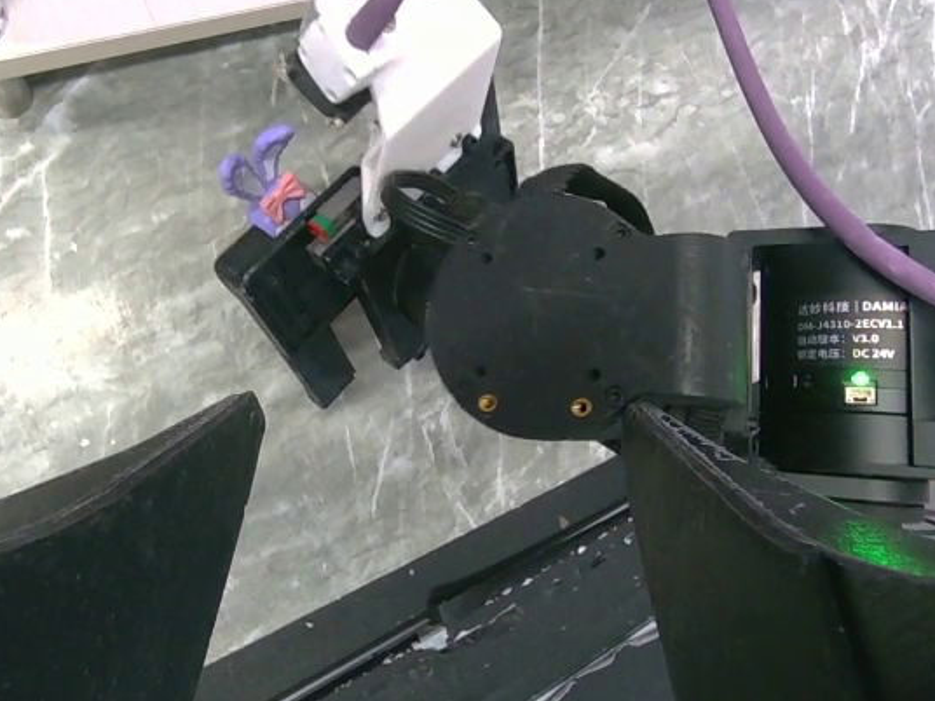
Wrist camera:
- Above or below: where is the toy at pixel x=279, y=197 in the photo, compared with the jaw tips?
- above
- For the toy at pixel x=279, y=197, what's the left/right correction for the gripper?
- 7.7 centimeters to the left
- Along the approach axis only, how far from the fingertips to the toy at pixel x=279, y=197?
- 15.4 centimeters
